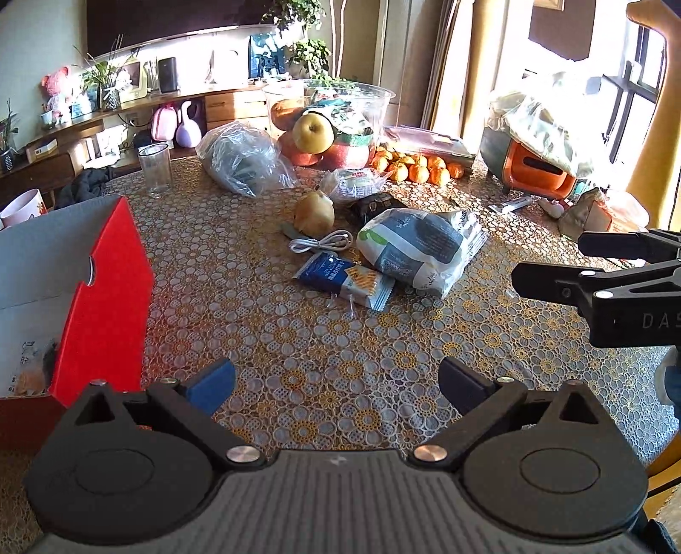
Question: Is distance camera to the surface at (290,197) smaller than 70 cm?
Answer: yes

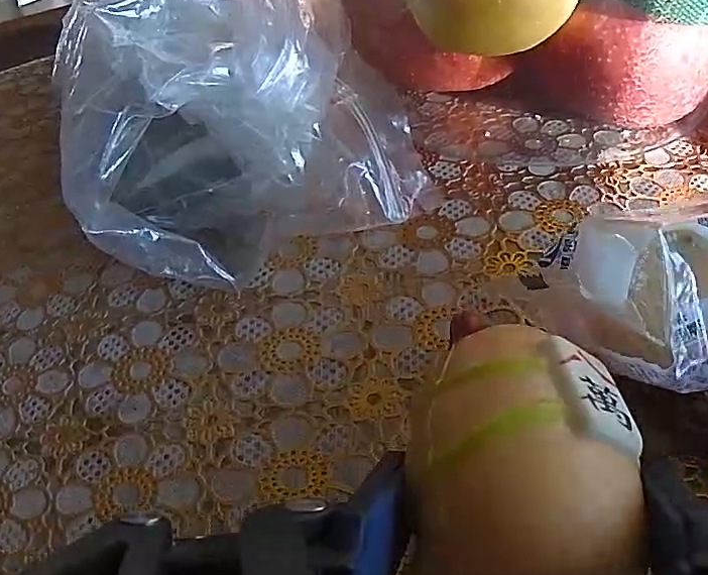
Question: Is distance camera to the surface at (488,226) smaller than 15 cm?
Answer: no

